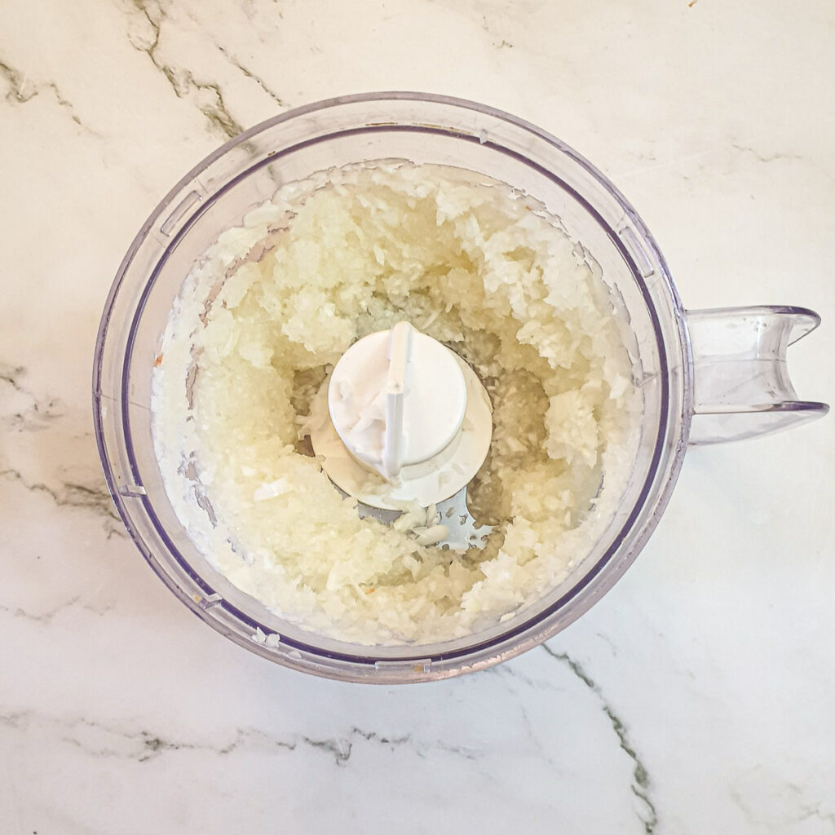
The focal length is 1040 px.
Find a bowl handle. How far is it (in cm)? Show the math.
Position in the image: (746, 372)
Edge pixels: (731, 440), (760, 307)
Size in the image = √((760 − 731)² + (440 − 307)²) = 136 px
Actual size ≈ 4.2 cm
Distance from the camera = focal length × actual size ÷ size in the image = 1040 × 4.2 ÷ 136 = 32.1 cm
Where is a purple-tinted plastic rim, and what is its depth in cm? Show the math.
Position in the image: (326, 138)
Edge pixels: (93, 405), (682, 325)
Size in the image = √((682 − 93)² + (405 − 325)²) = 594 px
Actual size ≈ 18.4 cm
Distance from the camera = focal length × actual size ÷ size in the image = 1040 × 18.4 ÷ 594 = 32.2 cm
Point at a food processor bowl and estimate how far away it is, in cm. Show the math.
Position in the image: (603, 238)
Edge pixels: (98, 363), (814, 323)
Size in the image = √((814 − 98)² + (363 − 323)²) = 717 px
Actual size ≈ 22.7 cm
Distance from the camera = focal length × actual size ÷ size in the image = 1040 × 22.7 ÷ 717 = 32.9 cm
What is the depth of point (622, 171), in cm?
37.9
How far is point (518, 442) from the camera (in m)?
0.359
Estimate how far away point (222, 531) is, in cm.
34.4
